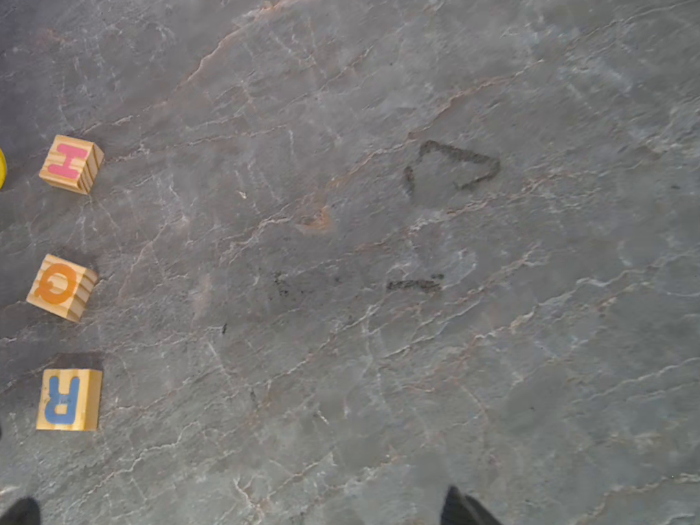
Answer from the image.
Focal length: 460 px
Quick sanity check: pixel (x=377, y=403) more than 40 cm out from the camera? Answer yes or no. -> no
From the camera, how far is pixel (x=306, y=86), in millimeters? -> ~291 mm
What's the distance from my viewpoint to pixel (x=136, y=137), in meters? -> ~0.281 m
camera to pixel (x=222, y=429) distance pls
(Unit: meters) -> ~0.232 m
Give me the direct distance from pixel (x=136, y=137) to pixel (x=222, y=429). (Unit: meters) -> ~0.182 m
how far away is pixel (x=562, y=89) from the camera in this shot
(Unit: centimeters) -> ~28.8 cm
